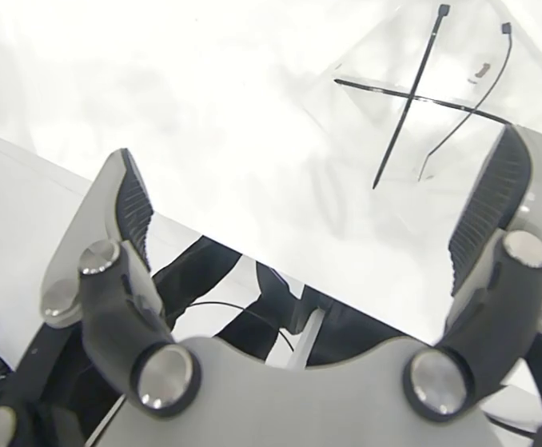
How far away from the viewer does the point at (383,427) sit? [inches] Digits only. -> 2.4
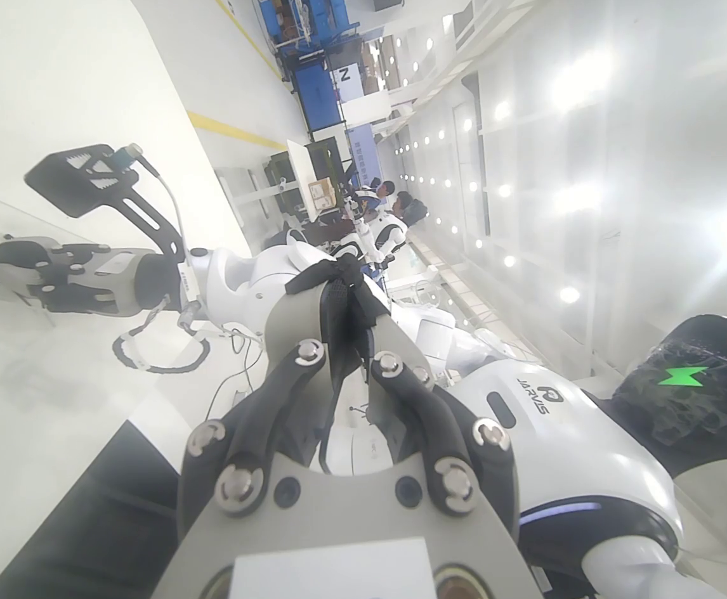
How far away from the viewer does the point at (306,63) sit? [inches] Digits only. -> 198.1
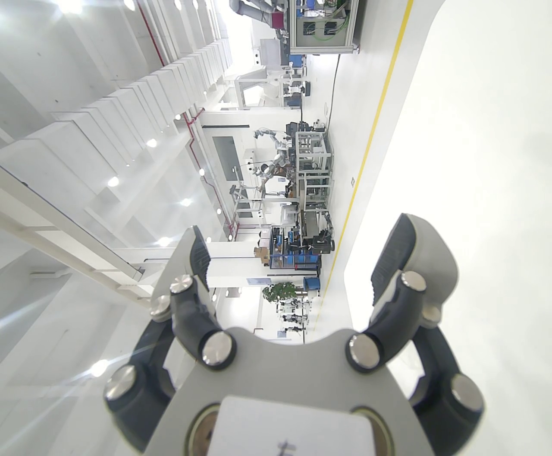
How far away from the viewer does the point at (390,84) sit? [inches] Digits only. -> 71.7
